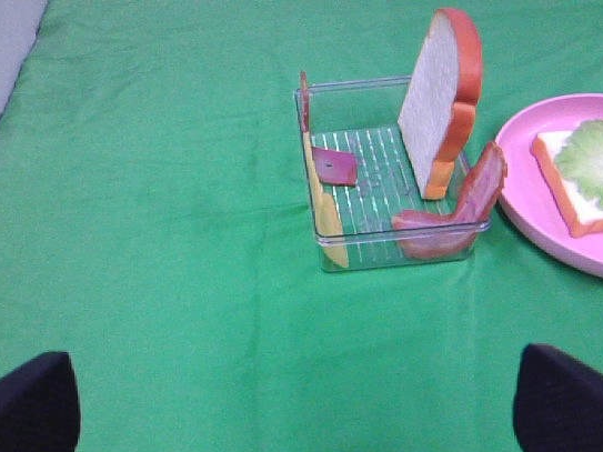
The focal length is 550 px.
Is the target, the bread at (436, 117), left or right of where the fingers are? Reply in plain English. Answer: Aligning the TCP with the bread at (436, 117) requires a shift to the right.
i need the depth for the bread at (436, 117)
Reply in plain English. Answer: In this image, the depth of the bread at (436, 117) is roughly 44.9cm.
